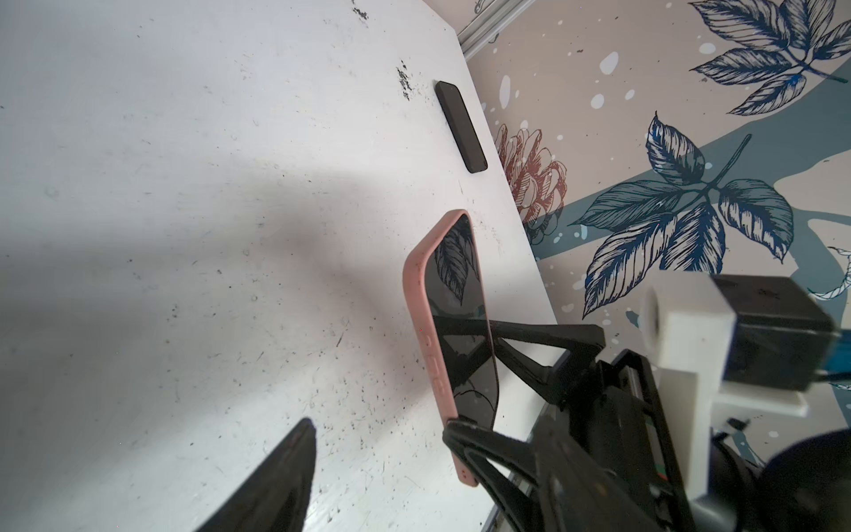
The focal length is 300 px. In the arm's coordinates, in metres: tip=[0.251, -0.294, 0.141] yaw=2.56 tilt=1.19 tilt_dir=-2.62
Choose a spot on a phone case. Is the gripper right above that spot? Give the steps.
Phone case: pixel (426, 322)
Spot straight below the gripper: (248, 438)
Offset right in the picture ≈ 0.016 m
Offset up in the picture ≈ 0.041 m
Picture right, in the arm's axes = (cos(yaw), sin(yaw)) = (cos(2.56), sin(2.56)) = (-0.836, 0.549)
Picture up, in the arm's axes = (-sin(yaw), cos(yaw)) = (-0.549, -0.836)
Move = offset right · picture right + offset up · picture up = 0.016 · (-0.836, 0.549) + 0.041 · (-0.549, -0.836) = (-0.036, -0.025) m
New position = tip + move = (0.251, -0.294) + (-0.036, -0.025) = (0.215, -0.319) m
Distance to move = √((-0.036)² + (-0.025)²) = 0.044 m
Lined up (within 0.02 m)? 0.044 ≥ 0.02, so no
